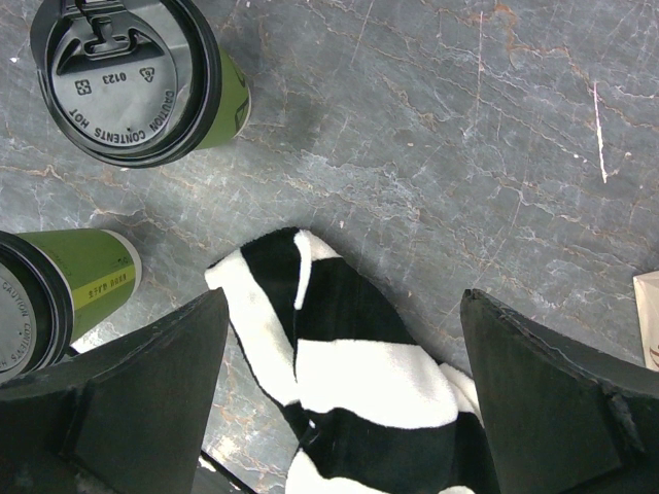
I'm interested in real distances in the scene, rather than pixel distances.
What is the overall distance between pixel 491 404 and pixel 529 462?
24 mm

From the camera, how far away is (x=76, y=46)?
0.673ft

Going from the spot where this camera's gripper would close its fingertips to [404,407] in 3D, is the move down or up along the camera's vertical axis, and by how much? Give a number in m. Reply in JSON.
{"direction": "down", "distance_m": 0.091}

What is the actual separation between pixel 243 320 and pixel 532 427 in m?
0.266

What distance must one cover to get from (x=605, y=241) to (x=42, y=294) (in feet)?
1.170

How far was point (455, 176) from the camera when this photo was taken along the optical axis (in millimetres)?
312

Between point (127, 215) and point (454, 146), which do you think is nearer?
point (454, 146)

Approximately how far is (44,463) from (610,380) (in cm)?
8.6

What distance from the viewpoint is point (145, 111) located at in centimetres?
20.9

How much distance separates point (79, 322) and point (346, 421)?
0.183m

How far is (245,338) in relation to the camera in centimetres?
33.3

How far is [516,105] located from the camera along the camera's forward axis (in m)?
0.298

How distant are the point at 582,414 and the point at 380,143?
0.263m

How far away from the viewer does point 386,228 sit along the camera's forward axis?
0.325 m

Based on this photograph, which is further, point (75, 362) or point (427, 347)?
point (427, 347)

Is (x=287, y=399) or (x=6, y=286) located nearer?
(x=6, y=286)

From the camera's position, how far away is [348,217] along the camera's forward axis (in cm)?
32.7

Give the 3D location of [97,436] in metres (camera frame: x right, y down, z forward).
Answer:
(-0.038, 0.031, 0.073)

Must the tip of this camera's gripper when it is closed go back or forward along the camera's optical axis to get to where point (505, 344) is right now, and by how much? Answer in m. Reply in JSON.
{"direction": "back", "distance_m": 0.043}

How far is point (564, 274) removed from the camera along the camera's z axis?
0.316m

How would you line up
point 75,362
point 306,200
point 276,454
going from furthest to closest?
point 276,454, point 306,200, point 75,362

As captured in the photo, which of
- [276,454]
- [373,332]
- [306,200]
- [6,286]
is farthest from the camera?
[276,454]

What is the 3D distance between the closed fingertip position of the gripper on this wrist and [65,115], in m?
0.166

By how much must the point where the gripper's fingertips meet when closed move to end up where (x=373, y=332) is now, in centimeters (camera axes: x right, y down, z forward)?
(2.5, 4.1, 15.1)

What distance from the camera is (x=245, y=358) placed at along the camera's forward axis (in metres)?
0.334

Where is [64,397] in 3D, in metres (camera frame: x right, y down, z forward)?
(-0.038, 0.022, 0.066)

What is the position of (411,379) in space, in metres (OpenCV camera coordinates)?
(0.056, 0.090, 0.300)
